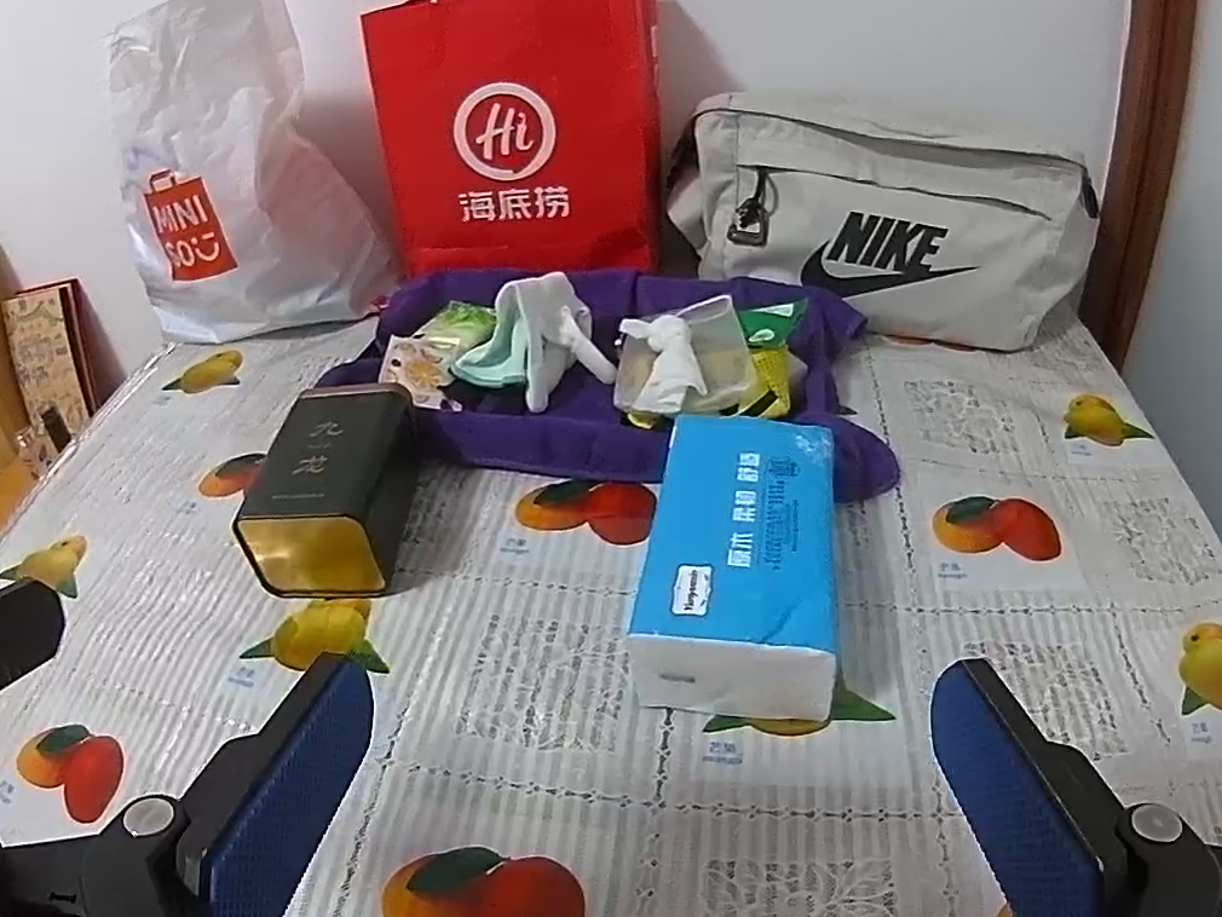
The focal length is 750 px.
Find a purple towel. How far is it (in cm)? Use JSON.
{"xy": [587, 440], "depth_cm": 44.4}
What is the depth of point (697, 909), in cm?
25.5
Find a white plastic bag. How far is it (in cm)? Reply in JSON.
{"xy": [251, 234], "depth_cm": 53.0}
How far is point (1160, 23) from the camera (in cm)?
51.0
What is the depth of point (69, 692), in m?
0.32
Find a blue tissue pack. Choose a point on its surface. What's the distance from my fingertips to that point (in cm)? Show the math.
Where the fingertips would meet: pixel (659, 663), depth ≈ 12.9 cm
Blue tissue pack: pixel (735, 621), depth ≈ 30.2 cm
Forward = object depth − fingertip depth = 30.2 − 12.9 = 17.3 cm
Right of the fingertips ≈ 3.3 cm
Down from the fingertips ≈ 3.1 cm
Total distance = √(forward² + right² + down²) = √(17.3² + 3.3² + 3.1²) = 17.9 cm
